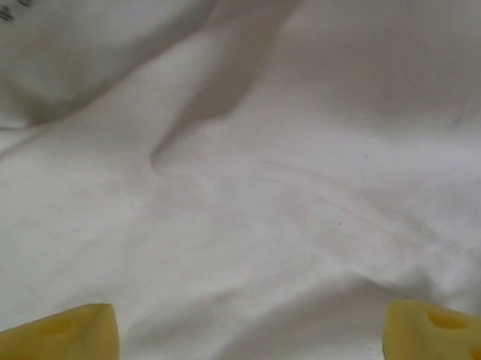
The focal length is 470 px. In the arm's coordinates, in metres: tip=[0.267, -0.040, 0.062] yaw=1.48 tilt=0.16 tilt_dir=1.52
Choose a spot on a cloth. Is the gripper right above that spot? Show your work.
Cloth: at (384, 125)
Spot straight below the gripper: (221, 194)
Offset right in the picture ≈ 0.048 m
Offset up in the picture ≈ 0.018 m
Picture right, in the arm's axes = (cos(yaw), sin(yaw)) = (cos(1.48), sin(1.48)) = (0.091, 0.996)
Picture up, in the arm's axes = (-sin(yaw), cos(yaw)) = (-0.996, 0.091)
Move = offset right * picture right + offset up * picture up = 0.048 * (0.091, 0.996) + 0.018 * (-0.996, 0.091) = (-0.014, 0.049) m
Target = tip + move = (0.267, -0.040) + (-0.014, 0.049) = (0.253, 0.009) m
Length of the move = sqrt((-0.014)^2 + 0.049^2) = 0.051 m
Lined up (within 0.02 m)? 0.051 >= 0.02, so no
